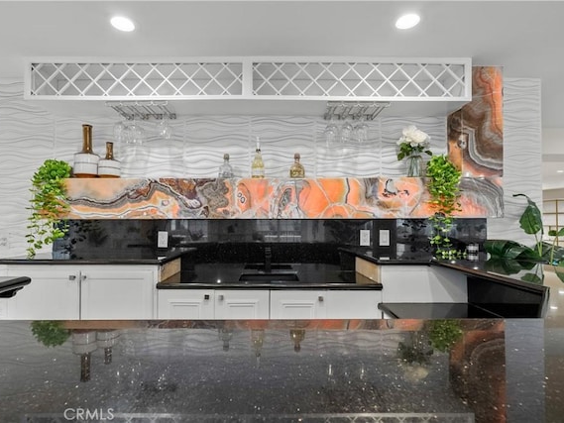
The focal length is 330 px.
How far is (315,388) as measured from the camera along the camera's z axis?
0.46 m

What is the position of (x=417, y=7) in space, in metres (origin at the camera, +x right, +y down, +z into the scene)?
(0.80, -1.21, 1.98)

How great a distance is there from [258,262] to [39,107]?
2362 millimetres

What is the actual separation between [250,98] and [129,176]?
1.33 metres

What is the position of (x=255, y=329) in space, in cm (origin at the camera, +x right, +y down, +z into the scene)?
(-6, 26, 71)

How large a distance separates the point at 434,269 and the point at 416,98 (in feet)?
4.18

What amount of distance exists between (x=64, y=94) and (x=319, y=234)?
8.11ft

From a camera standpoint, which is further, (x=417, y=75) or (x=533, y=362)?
(x=417, y=75)

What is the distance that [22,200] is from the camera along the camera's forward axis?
2.83m

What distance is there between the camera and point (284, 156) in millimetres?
2987

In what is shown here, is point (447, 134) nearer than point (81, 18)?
No

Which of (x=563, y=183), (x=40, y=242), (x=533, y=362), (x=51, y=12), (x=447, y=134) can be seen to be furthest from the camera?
(x=563, y=183)

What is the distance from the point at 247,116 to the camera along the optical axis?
9.76 feet

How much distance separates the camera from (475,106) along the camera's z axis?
106 inches

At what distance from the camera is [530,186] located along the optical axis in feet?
9.75

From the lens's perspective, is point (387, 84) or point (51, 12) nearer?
point (51, 12)

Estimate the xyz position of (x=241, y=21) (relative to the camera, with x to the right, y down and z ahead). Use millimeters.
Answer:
(-258, -1202, 2064)

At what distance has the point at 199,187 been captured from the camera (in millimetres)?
2632

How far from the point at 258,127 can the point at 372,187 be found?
3.76 feet

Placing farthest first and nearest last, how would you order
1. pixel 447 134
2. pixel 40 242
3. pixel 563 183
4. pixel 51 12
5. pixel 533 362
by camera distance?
1. pixel 563 183
2. pixel 447 134
3. pixel 40 242
4. pixel 51 12
5. pixel 533 362

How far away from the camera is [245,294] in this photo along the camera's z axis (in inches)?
85.9

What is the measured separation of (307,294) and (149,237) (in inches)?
60.6

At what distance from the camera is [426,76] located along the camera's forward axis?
2.73 metres
